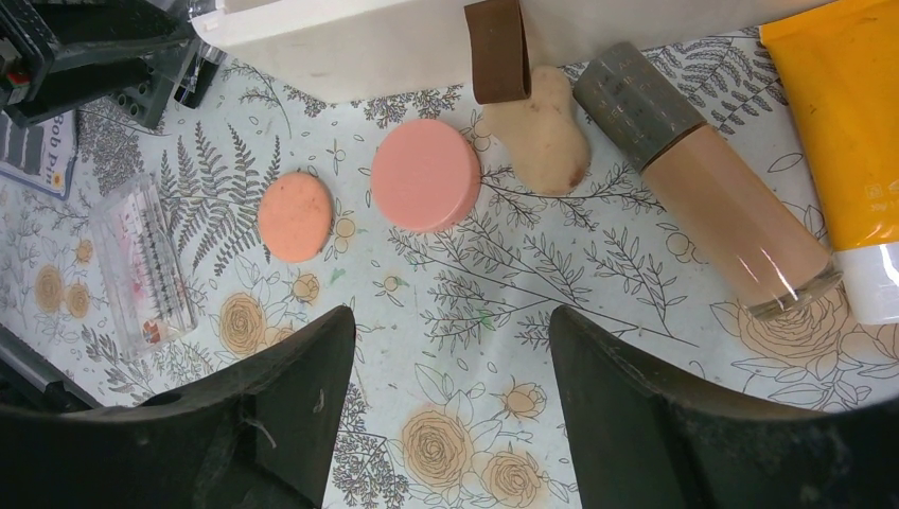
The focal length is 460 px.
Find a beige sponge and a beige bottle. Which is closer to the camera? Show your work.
Beige sponge: pixel (532, 124), depth ~ 18.2 cm
Beige bottle: pixel (769, 257), depth ~ 15.7 cm
Comparison: 15.7 < 18.2
Answer: beige bottle
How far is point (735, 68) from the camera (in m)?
0.19
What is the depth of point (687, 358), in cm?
19.1
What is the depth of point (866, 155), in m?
0.15
